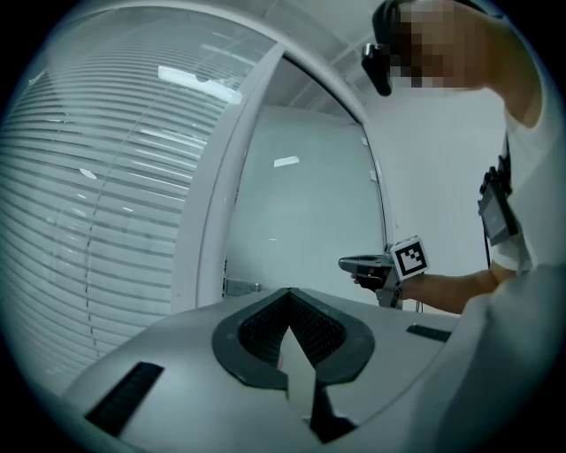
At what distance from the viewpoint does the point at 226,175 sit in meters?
0.214

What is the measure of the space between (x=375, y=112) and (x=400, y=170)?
0.936 m

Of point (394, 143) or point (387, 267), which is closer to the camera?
point (387, 267)

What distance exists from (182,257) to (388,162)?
1.519 metres

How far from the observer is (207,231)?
18.4 centimetres

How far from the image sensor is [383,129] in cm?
105.6

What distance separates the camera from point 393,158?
95.0 cm

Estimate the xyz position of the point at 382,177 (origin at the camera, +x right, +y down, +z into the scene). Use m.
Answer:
(0.768, -0.375, 0.883)

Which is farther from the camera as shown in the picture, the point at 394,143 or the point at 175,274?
the point at 394,143

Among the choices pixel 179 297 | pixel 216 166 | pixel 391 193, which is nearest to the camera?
pixel 179 297

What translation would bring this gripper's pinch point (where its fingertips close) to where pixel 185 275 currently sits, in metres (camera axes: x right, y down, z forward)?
(-0.150, 0.019, 0.048)

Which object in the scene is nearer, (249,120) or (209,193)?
(209,193)

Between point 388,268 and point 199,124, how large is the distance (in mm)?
472

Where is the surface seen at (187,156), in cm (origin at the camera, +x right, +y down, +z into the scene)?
(-16.5, -11.6, 18.1)

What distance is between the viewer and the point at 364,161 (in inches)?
32.51

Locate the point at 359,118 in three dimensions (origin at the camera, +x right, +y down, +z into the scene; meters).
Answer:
(0.706, -1.013, 0.965)

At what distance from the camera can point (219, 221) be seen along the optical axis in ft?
0.651

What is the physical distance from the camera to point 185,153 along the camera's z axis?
0.179 m

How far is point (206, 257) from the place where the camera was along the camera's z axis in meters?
0.178

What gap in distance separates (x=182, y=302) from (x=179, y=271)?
46 mm

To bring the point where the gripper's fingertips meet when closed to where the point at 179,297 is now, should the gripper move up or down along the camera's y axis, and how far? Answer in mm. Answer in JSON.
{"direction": "down", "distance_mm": 51}

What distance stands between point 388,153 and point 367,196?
756mm

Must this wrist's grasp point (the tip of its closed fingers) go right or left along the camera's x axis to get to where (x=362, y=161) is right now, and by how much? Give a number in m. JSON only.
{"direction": "right", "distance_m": 0.530}

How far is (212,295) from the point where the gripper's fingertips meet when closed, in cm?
14.6

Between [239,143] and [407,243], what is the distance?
379 mm

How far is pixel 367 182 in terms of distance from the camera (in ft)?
2.527

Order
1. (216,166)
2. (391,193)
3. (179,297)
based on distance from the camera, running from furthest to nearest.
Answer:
(391,193) → (216,166) → (179,297)
